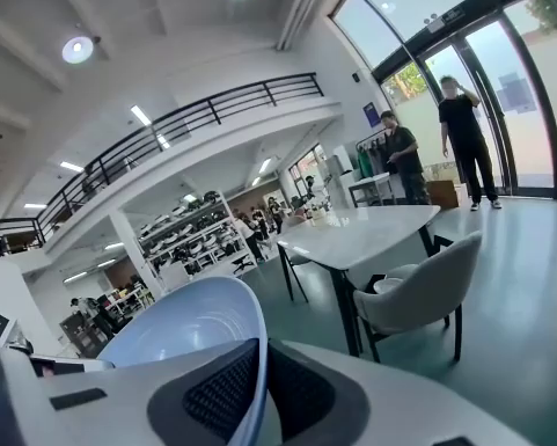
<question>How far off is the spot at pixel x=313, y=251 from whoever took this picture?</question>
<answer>804 millimetres.</answer>
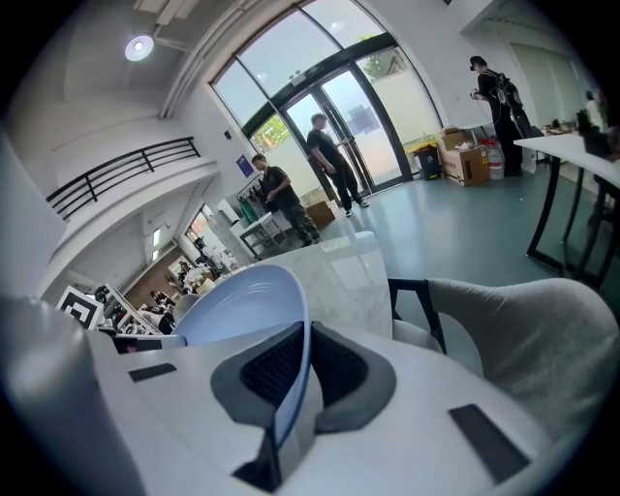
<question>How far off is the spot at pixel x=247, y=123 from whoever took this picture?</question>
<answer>2385 millimetres.</answer>
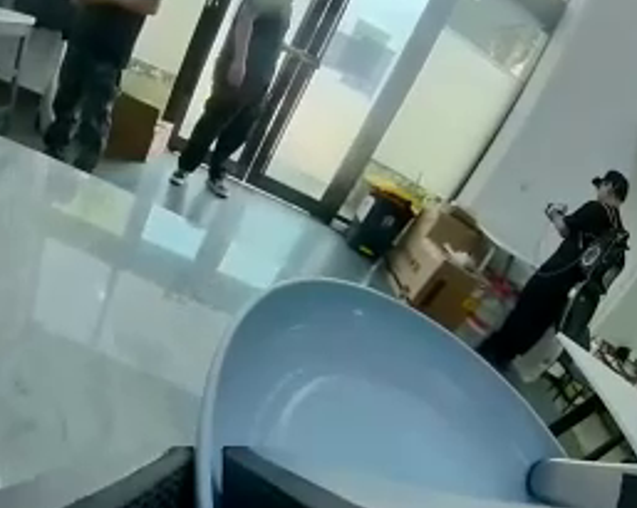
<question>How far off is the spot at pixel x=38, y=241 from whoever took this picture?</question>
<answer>302 millimetres.</answer>
